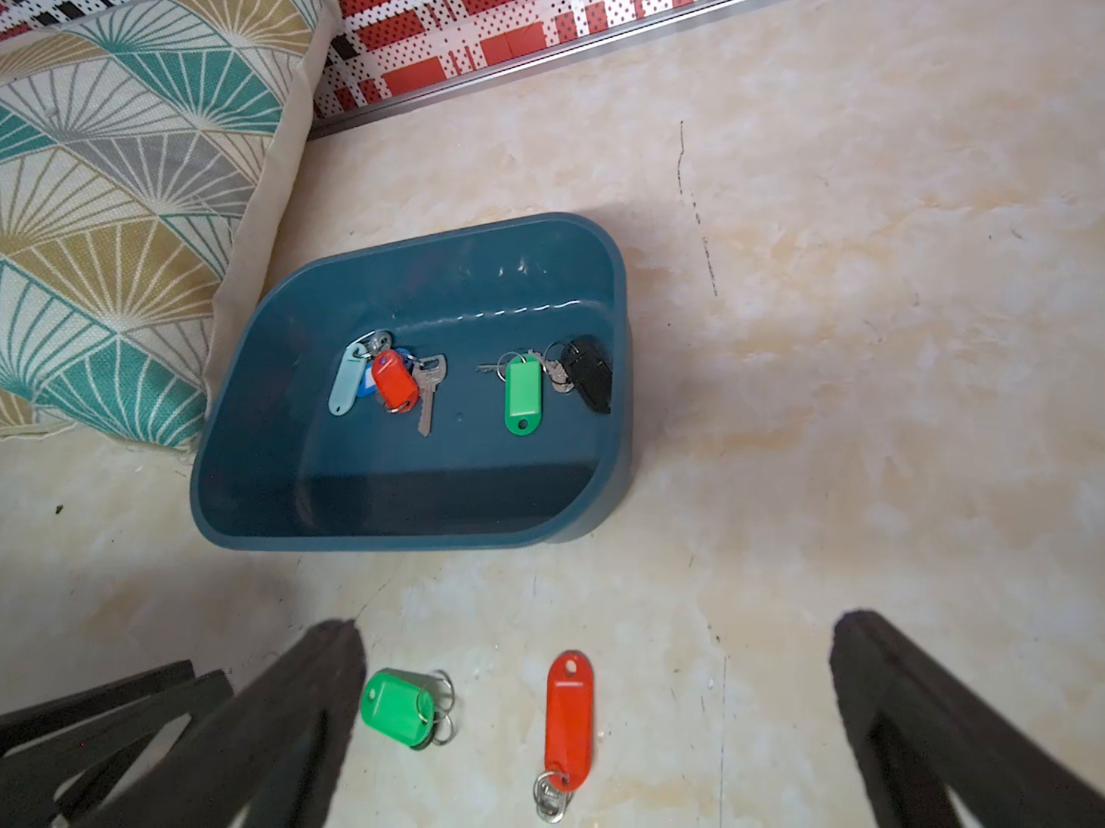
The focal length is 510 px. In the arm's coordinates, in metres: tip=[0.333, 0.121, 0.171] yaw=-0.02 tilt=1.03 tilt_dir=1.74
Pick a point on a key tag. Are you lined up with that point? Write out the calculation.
Key tag: at (569, 678)
Spot straight below the gripper: (700, 677)
Gap right in the picture ≈ -0.061 m
Gap up in the picture ≈ 0.000 m
Picture right, in the arm's axes = (cos(yaw), sin(yaw)) = (cos(-0.02), sin(-0.02)) = (1.000, -0.020)
Picture up, in the arm's axes = (-sin(yaw), cos(yaw)) = (0.020, 1.000)
Move = gap right × picture right + gap up × picture up = -0.061 × (1.000, -0.020) + 0.000 × (0.020, 1.000) = (-0.061, 0.001) m
Target = tip + move = (0.333, 0.121) + (-0.061, 0.001) = (0.272, 0.122) m
Length of the move = √((-0.061)² + 0.001²) = 0.061 m
Lined up (within 0.02 m)? 0.061 ≥ 0.02, so no
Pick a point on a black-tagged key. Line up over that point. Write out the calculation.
Black-tagged key: at (584, 360)
Spot straight below the gripper: (700, 677)
Gap right in the picture ≈ -0.051 m
Gap up in the picture ≈ 0.154 m
Picture right, in the arm's axes = (cos(yaw), sin(yaw)) = (cos(-0.02), sin(-0.02)) = (1.000, -0.020)
Picture up, in the arm's axes = (-sin(yaw), cos(yaw)) = (0.020, 1.000)
Move = gap right × picture right + gap up × picture up = -0.051 × (1.000, -0.020) + 0.154 × (0.020, 1.000) = (-0.048, 0.155) m
Target = tip + move = (0.333, 0.121) + (-0.048, 0.155) = (0.285, 0.276) m
Length of the move = √((-0.048)² + 0.155²) = 0.162 m
Lined up to begin with (within 0.02 m)? 0.162 ≥ 0.02, so no
